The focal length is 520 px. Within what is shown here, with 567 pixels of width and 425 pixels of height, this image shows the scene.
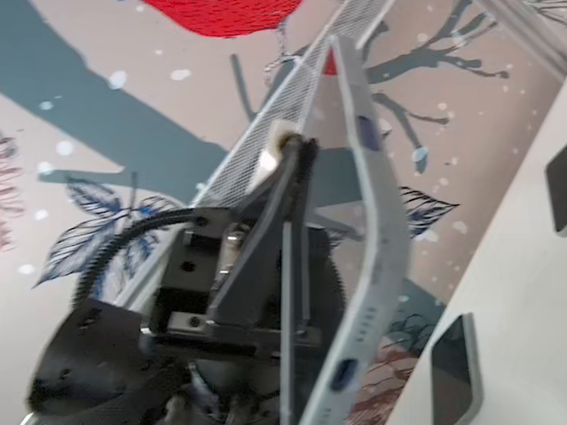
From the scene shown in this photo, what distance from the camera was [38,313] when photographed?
778 millimetres

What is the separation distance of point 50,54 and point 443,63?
0.548 m

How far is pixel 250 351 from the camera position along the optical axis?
10.65 inches

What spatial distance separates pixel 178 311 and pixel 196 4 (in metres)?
0.611

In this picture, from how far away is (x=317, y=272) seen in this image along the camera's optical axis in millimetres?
245

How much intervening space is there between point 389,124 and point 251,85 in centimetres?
21.4

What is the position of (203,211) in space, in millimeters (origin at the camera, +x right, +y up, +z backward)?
(-38, 2, -302)

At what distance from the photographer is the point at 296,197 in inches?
9.30

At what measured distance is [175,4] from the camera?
2.585 ft

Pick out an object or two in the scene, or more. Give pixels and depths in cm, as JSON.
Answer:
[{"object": "held phone", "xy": [370, 251], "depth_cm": 12.4}]

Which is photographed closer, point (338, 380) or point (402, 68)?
point (338, 380)

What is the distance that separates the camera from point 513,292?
592 mm

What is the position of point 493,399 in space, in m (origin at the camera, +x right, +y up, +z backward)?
(0.218, -0.186, -0.527)

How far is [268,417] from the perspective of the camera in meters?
0.303

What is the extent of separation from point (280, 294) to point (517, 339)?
39.2 cm

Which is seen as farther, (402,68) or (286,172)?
(402,68)

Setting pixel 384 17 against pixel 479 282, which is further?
pixel 384 17

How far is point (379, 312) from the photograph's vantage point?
12.6 cm
